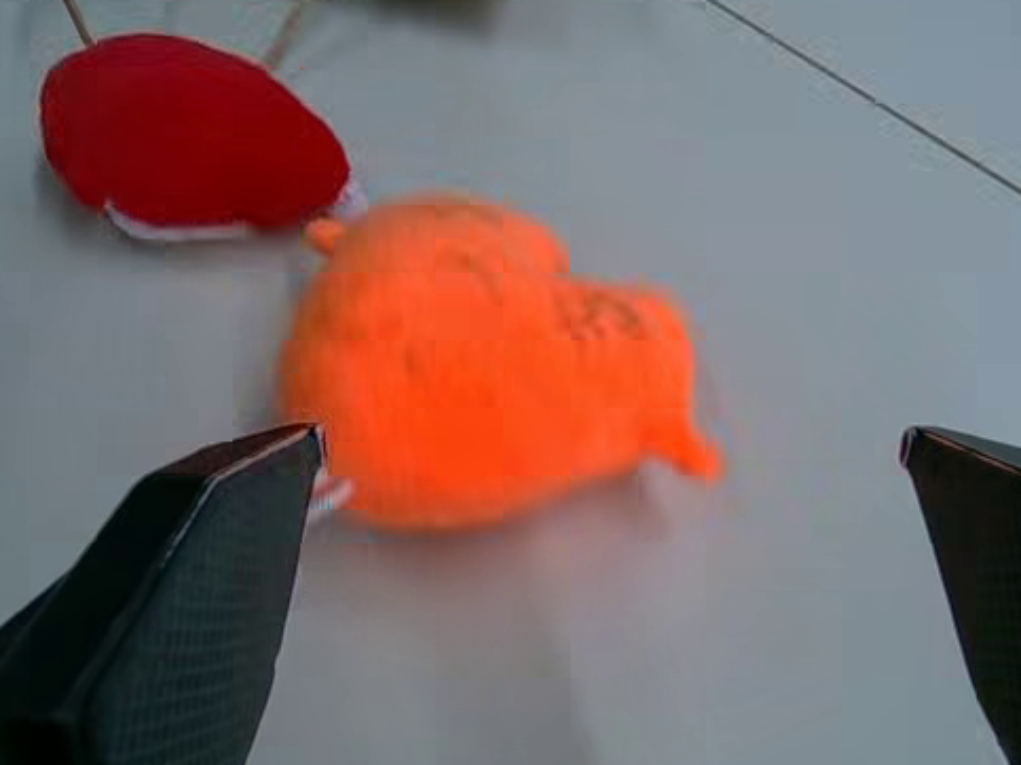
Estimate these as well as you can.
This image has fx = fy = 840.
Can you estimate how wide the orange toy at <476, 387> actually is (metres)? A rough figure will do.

0.09 m

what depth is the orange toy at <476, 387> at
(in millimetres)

158 mm

